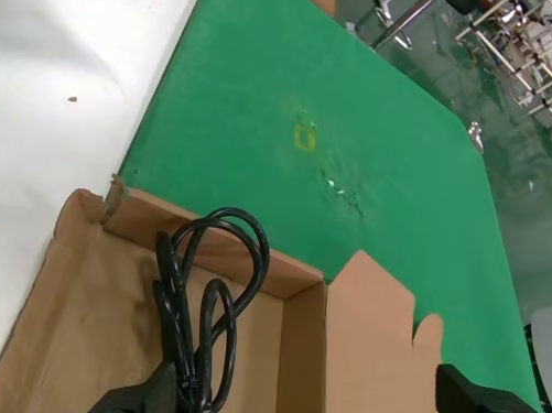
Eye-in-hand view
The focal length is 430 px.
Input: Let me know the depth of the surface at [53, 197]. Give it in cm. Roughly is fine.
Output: 31 centimeters
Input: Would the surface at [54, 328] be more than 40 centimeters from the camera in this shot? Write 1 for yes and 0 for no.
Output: 0
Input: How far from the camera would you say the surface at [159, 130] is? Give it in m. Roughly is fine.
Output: 0.39 meters
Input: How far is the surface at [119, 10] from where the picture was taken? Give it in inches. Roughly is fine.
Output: 17 inches
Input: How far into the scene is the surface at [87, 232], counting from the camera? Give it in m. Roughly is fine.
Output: 0.30 meters
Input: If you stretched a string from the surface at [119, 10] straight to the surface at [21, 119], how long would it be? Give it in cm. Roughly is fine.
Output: 18 centimeters
